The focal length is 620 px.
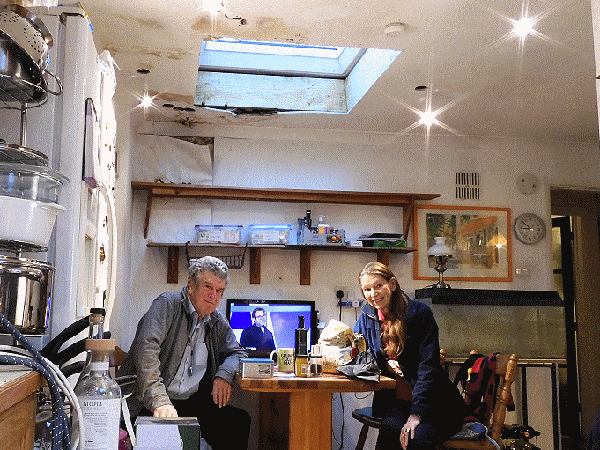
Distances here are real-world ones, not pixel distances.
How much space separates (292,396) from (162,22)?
2027 millimetres

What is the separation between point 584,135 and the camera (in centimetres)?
529

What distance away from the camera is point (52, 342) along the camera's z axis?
5.00 feet

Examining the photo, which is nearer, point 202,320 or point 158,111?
point 202,320

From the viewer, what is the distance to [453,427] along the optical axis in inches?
129

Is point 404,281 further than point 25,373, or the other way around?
point 404,281

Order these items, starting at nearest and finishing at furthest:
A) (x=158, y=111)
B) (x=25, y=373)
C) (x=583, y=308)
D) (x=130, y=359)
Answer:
(x=25, y=373) → (x=130, y=359) → (x=158, y=111) → (x=583, y=308)

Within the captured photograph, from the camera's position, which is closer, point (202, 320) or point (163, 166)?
point (202, 320)

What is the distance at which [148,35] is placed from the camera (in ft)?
10.6

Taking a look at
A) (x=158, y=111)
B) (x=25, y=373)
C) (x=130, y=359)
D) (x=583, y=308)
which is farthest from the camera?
(x=583, y=308)

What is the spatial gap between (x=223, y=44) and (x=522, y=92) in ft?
6.69

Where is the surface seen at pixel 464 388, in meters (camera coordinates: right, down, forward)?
(1.00, 1.01, 3.86)

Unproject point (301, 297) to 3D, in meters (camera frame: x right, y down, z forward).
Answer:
(0.01, 0.57, 4.86)

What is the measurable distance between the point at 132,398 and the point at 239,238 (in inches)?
69.9

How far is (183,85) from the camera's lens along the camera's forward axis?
4021 mm

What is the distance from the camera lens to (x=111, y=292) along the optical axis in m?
1.95

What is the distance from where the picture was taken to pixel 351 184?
5113 mm

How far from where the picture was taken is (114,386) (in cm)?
140

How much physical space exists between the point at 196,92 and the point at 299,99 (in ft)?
2.55

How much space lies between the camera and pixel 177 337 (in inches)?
130

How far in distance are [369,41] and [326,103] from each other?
1.23m

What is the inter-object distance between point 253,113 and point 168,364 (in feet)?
6.78

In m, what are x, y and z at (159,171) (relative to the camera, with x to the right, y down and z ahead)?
(-1.09, -0.42, 4.76)
